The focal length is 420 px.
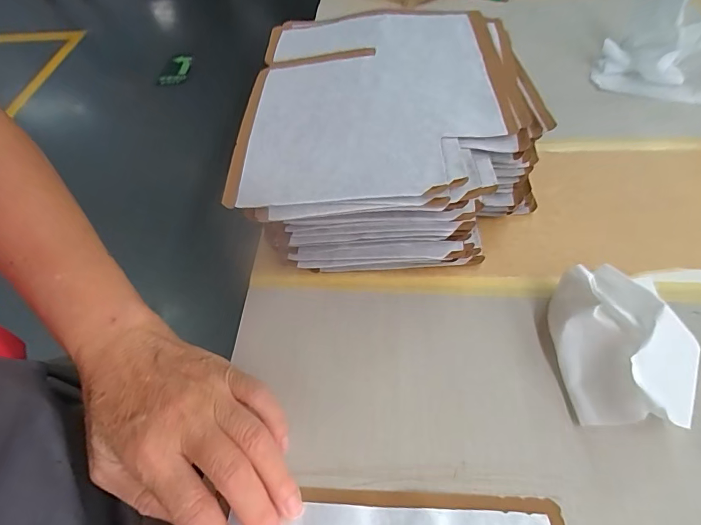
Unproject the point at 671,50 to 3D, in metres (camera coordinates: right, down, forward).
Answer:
(0.340, -0.225, 0.445)

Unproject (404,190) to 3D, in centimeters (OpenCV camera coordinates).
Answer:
(3.3, -4.4, 25.5)

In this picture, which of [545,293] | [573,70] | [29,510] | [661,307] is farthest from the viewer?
[573,70]

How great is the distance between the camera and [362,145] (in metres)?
0.281

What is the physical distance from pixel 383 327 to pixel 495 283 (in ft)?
0.309

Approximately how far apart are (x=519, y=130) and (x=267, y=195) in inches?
6.95

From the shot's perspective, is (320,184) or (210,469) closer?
(210,469)

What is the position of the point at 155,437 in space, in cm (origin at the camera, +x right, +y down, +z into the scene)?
(-10.2, 9.2, 22.5)

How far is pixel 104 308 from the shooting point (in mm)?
270

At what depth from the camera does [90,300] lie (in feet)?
0.884

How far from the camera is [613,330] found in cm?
26.9

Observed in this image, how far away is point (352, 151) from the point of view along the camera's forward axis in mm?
279

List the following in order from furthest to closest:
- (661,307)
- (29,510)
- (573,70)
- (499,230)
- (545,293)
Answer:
(573,70), (499,230), (545,293), (661,307), (29,510)

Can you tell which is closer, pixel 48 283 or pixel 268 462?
pixel 268 462

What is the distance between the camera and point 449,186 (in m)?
0.259

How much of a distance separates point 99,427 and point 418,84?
1.000ft

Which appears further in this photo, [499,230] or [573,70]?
[573,70]

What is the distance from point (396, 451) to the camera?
0.263 m

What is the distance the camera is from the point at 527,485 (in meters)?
0.248

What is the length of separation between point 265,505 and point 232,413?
0.051 metres

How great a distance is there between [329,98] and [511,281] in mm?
197

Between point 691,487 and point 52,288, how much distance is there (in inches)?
15.64

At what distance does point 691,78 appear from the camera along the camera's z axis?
46.1 centimetres
